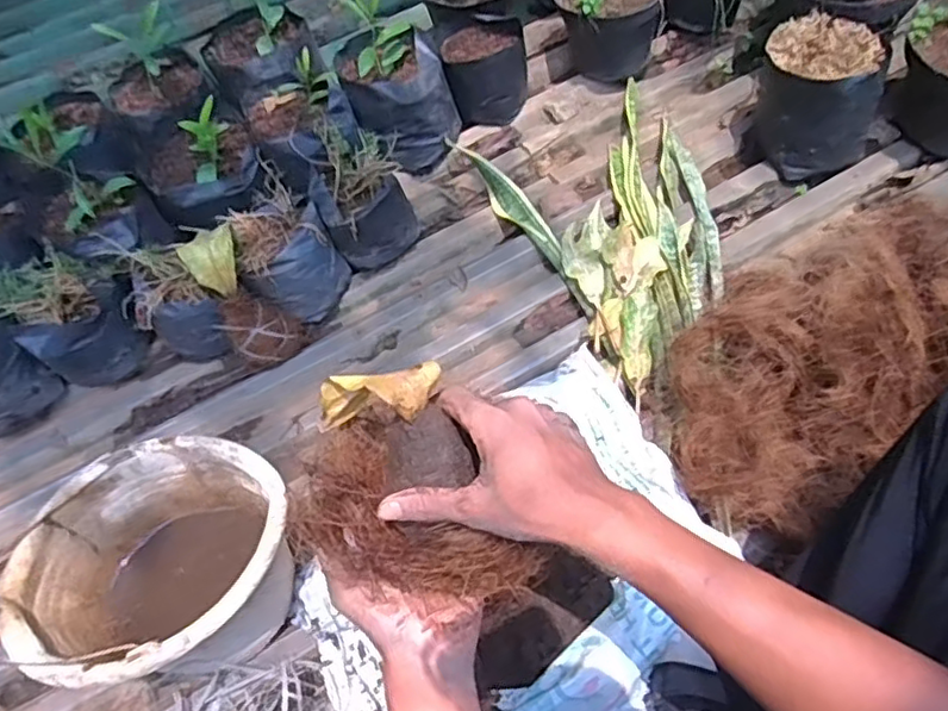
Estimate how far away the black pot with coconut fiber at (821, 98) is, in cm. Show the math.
Opposite edges: (818, 11), (818, 180)
Actual span ≈ 23.6 cm
Span in the image = 180 - 11 = 169 px
Focal length ≈ 700 px
Distance from the camera = focal length * actual span / span in the image = 700 * 23.6 / 169 = 97.8 cm
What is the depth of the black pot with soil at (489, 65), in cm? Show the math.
Opposite edges: (483, 18), (483, 127)
Actual span ≈ 17.1 cm
Span in the image = 127 - 18 = 109 px
Distance from the camera = focal length * actual span / span in the image = 700 * 17.1 / 109 = 109.8 cm
